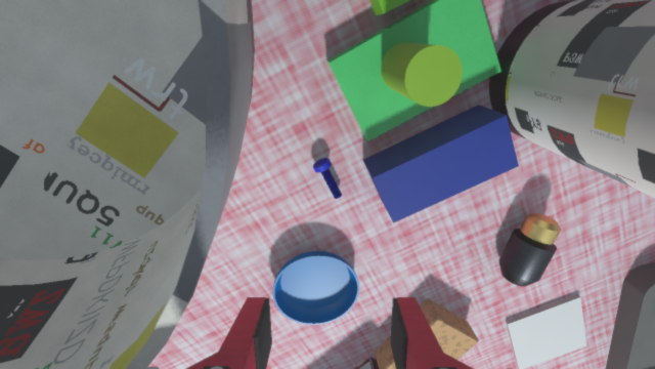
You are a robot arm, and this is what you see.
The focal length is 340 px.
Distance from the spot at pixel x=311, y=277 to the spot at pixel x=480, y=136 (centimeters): 12.2cm
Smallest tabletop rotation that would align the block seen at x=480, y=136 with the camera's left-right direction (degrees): 25°
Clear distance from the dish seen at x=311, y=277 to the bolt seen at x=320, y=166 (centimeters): 3.3cm
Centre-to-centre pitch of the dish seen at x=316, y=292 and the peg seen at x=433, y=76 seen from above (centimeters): 13.1cm
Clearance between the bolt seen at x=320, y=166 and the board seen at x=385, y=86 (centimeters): 2.1cm
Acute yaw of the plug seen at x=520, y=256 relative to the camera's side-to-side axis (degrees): 77°
